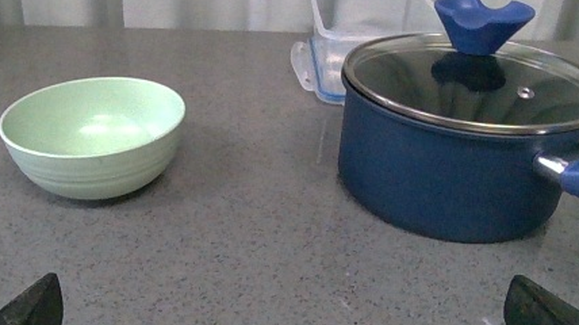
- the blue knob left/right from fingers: right 15.3cm
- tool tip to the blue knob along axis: 26.5cm
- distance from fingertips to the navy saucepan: 25.8cm
